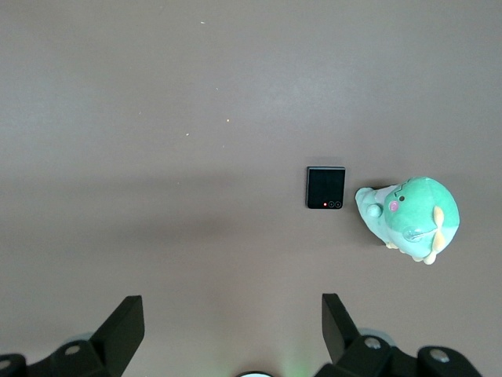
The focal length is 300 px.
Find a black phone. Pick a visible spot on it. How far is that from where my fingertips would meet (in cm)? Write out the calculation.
Where the fingertips would meet: at (232, 300), depth ≈ 16.4 cm
Black phone: at (325, 180), depth ≈ 59.4 cm
Forward = object depth − fingertip depth = 59.4 − 16.4 = 43.0 cm
Right of the fingertips ≈ 15.2 cm
Down from the fingertips ≈ -7.8 cm
Total distance = √(forward² + right² + down²) = √(43.0² + 15.2² + (-7.8)²) = 46.3 cm
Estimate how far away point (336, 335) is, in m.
0.12
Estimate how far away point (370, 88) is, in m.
0.56
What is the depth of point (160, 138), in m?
0.59
